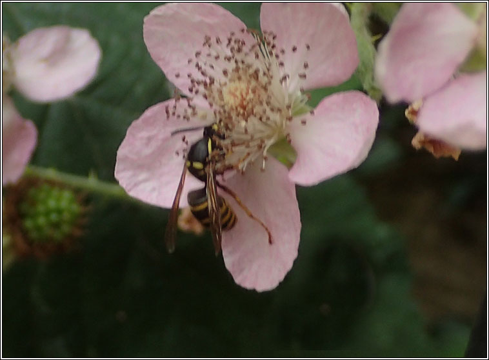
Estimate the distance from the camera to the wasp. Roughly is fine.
Somewhere near 91mm.
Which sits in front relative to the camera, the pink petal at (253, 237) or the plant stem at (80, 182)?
The pink petal is closer.
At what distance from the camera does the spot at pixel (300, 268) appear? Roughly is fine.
Looks like 139mm.
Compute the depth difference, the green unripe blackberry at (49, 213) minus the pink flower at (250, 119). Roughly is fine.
Close to 25mm.
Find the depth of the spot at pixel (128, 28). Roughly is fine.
The camera is 130mm from the spot at pixel (128, 28).
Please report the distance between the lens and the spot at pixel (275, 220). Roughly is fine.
I'd estimate 91mm.
